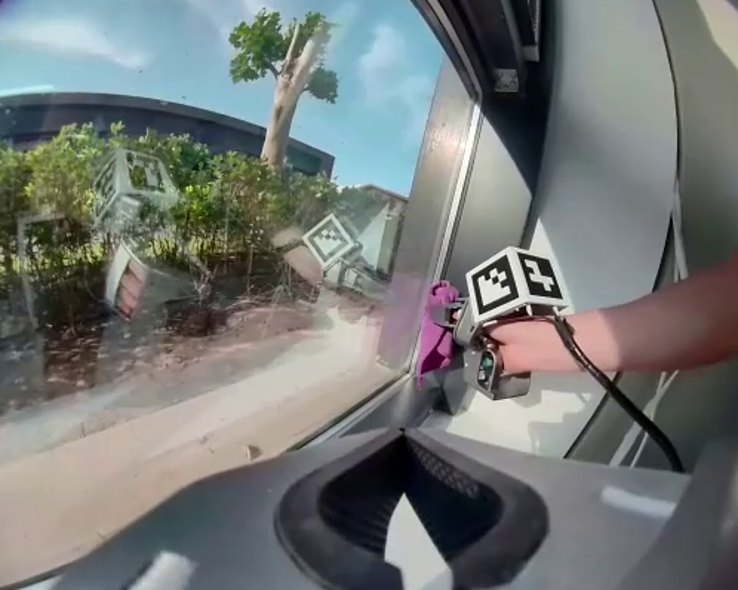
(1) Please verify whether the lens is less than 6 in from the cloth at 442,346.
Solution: Nope
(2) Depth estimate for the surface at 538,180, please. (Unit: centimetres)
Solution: 29.1 cm
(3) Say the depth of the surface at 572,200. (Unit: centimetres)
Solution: 26.1 cm
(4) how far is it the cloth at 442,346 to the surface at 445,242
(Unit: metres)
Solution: 0.182 m
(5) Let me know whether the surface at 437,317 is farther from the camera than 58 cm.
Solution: Nope
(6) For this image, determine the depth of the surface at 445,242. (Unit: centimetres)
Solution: 37.6 cm
